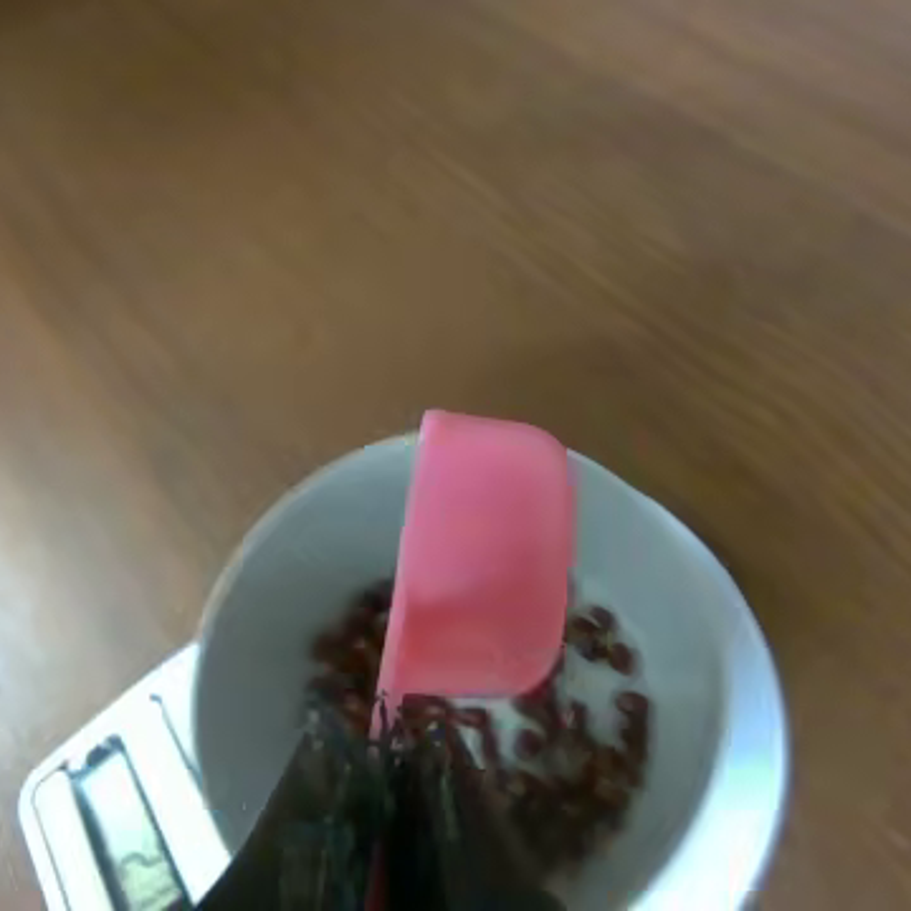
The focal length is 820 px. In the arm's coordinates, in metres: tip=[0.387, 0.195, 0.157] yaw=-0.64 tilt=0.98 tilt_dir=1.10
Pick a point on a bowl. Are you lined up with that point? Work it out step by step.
Bowl: pixel (689, 851)
Where the gripper would land if lowered vertically: (540, 864)
Error right in the picture ≈ 0.036 m
Error up in the picture ≈ -0.005 m
Picture right, in the arm's axes = (cos(yaw), sin(yaw)) = (cos(-0.64), sin(-0.64)) = (0.802, -0.597)
Picture up, in the arm's axes = (-sin(yaw), cos(yaw)) = (0.597, 0.802)
Move = error right * picture right + error up * picture up = 0.036 * (0.802, -0.597) + (-0.005) * (0.597, 0.802) = (0.026, -0.026) m
Goal = tip + move = (0.387, 0.195) + (0.026, -0.026) = (0.413, 0.169) m
Distance to move = sqrt(0.026^2 + (-0.026)^2) = 0.037 m
Lined up (within 0.02 m)? 0.037 >= 0.02, so no
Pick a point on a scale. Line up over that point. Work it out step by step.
Scale: pixel (127, 849)
Where the gripper would land if lowered vertically: (540, 864)
Error right in the picture ≈ -0.123 m
Error up in the picture ≈ 0.004 m
Picture right, in the arm's axes = (cos(yaw), sin(yaw)) = (cos(-0.64), sin(-0.64)) = (0.802, -0.597)
Picture up, in the arm's axes = (-sin(yaw), cos(yaw)) = (0.597, 0.802)
Move = error right * picture right + error up * picture up = -0.123 * (0.802, -0.597) + 0.004 * (0.597, 0.802) = (-0.096, 0.077) m
Goal = tip + move = (0.387, 0.195) + (-0.096, 0.077) = (0.291, 0.272) m
Distance to move = sqrt((-0.096)^2 + 0.077^2) = 0.123 m
Already lined up (within 0.02 m)? 0.123 >= 0.02, so no
